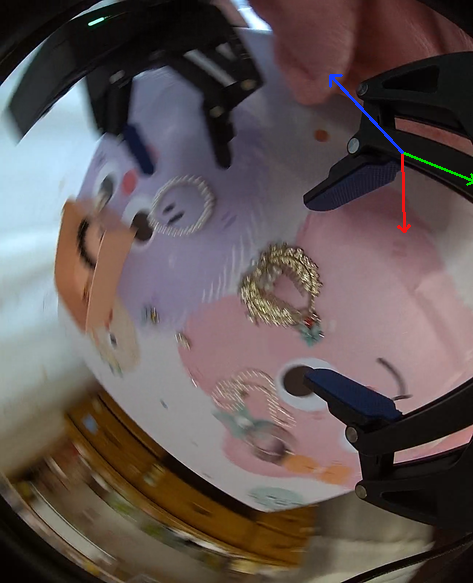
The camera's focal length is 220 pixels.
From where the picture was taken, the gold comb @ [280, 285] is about 19.3 cm away.
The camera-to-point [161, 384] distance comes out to 28.4 cm.
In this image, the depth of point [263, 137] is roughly 16.5 cm.
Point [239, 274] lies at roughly 20.4 cm from the camera.
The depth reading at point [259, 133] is 16.5 cm.
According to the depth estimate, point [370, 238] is 15.7 cm from the camera.
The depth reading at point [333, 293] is 17.8 cm.
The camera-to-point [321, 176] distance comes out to 15.9 cm.
